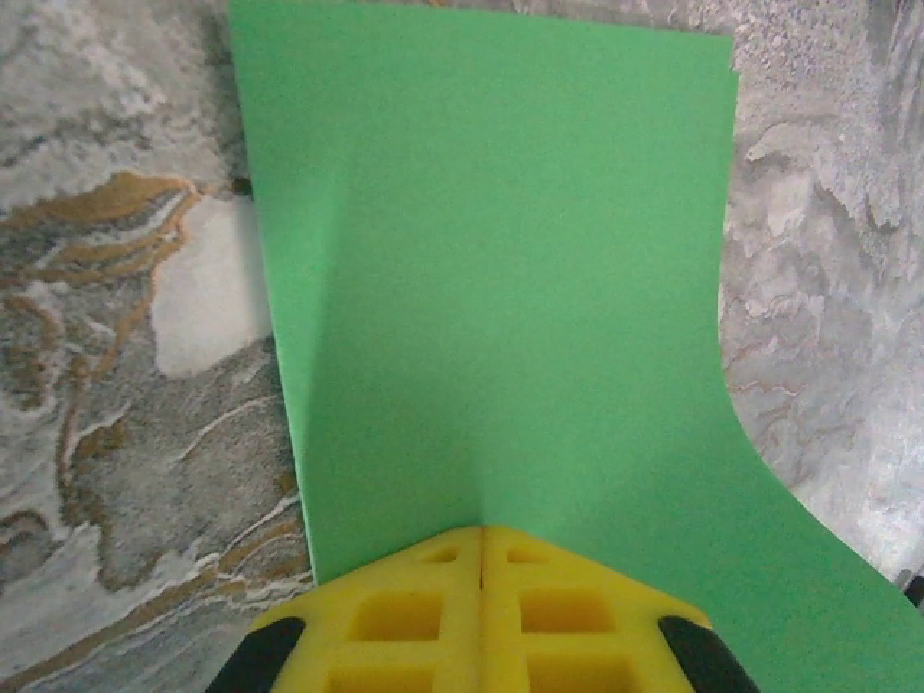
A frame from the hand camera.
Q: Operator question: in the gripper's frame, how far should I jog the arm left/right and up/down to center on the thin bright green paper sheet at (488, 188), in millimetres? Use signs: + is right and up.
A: (1, 58)
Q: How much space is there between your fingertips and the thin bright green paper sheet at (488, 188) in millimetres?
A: 59
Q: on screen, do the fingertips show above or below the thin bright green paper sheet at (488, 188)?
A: below
